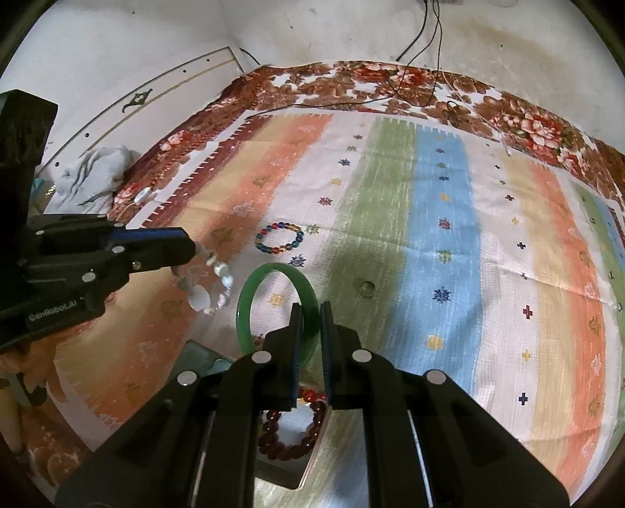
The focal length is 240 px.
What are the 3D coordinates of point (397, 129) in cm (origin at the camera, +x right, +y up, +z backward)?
(20.5, 29.5, -49.6)

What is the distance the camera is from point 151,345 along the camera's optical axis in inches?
9.72

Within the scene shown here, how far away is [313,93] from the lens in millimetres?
686

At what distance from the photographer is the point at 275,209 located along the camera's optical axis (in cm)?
38.0

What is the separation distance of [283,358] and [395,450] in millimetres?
51

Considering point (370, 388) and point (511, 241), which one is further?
point (511, 241)

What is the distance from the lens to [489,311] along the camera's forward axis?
23.0 cm

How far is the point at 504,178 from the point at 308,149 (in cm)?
43.5

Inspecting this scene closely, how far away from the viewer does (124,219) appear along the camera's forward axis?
41.6 centimetres

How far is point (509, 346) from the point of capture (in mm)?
198

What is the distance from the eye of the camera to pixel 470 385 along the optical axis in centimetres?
18.3

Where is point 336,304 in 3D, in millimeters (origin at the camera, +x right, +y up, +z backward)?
(28, -60, -273)

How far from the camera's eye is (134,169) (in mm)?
566

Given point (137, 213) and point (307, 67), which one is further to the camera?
point (307, 67)

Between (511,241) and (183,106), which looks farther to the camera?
(183,106)

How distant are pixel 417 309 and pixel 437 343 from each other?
0.156 ft

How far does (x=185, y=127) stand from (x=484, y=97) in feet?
3.468
